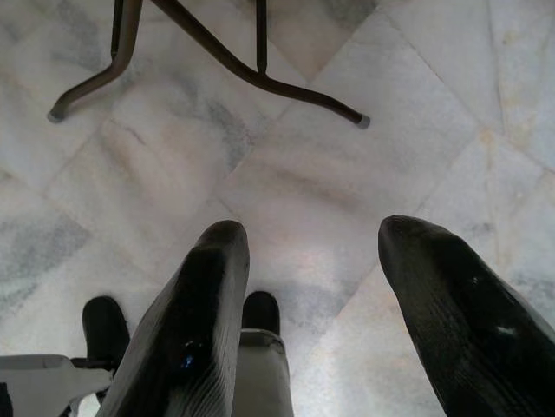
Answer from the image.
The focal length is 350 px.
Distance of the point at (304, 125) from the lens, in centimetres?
70.0

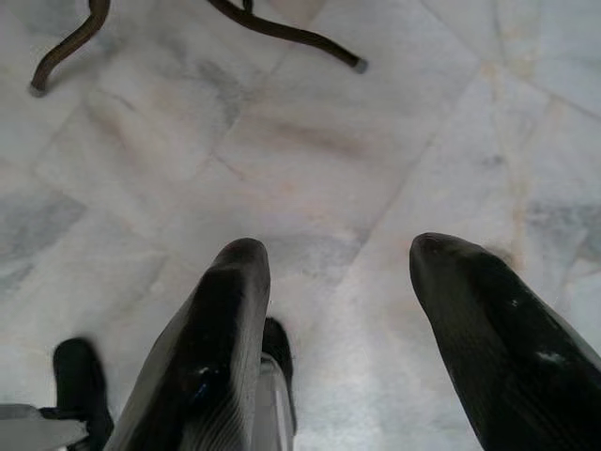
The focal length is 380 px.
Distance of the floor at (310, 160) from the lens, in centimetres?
69.2

